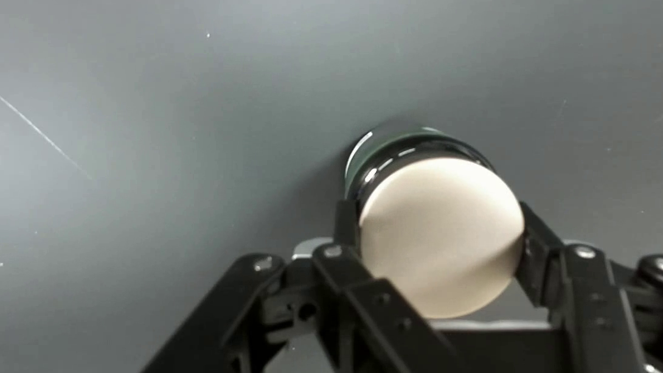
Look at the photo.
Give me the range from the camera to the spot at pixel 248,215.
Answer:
25.0cm
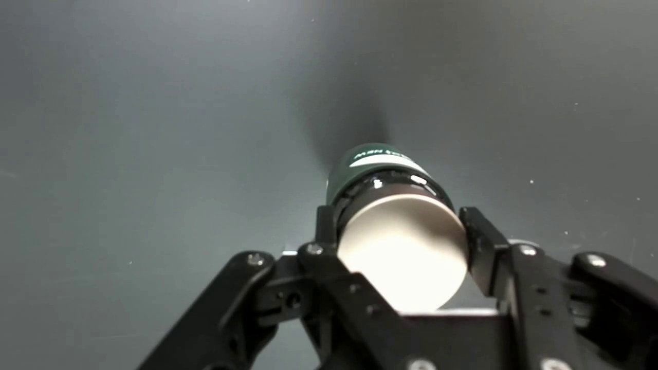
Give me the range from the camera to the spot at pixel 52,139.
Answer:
30.9cm
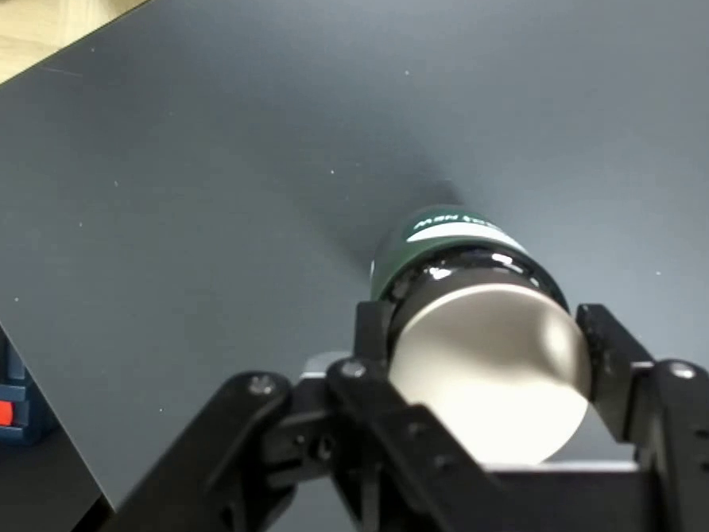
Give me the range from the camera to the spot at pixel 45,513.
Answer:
78.6cm
